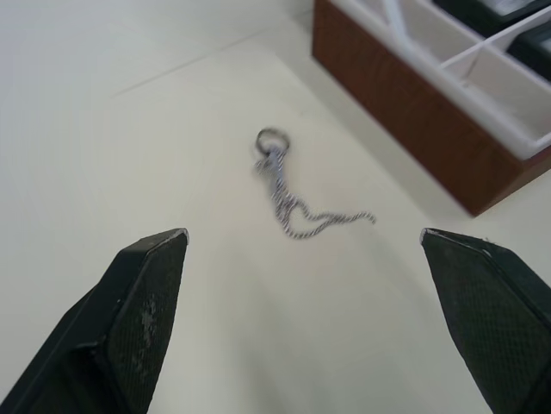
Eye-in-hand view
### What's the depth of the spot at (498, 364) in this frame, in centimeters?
6.8 centimeters, roughly.

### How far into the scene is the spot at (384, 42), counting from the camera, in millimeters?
The depth is 187 millimeters.

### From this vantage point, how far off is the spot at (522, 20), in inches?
Somewhere near 9.1 inches.

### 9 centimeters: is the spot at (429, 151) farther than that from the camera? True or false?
True.

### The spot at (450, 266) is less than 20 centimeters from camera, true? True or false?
True.

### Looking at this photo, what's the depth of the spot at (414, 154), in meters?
Depth: 0.210 meters.

